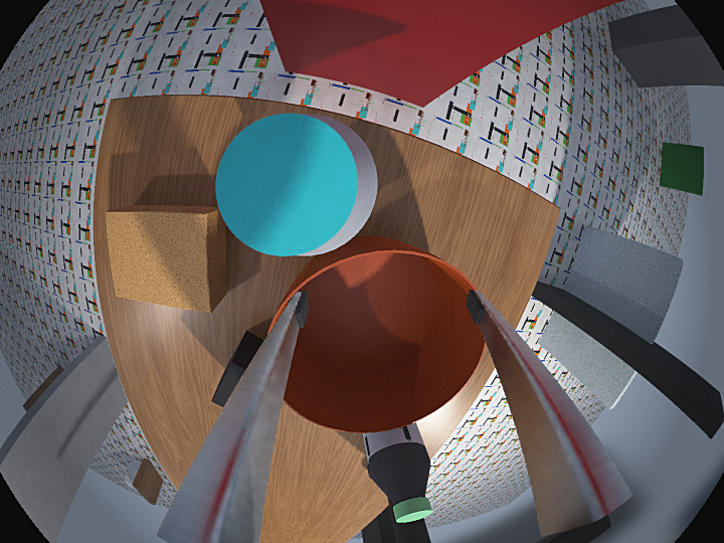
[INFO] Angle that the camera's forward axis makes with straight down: 21°
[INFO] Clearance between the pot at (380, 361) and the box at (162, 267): 6 cm
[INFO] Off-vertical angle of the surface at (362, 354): 90°
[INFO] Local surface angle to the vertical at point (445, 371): 5°
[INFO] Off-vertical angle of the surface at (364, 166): 26°
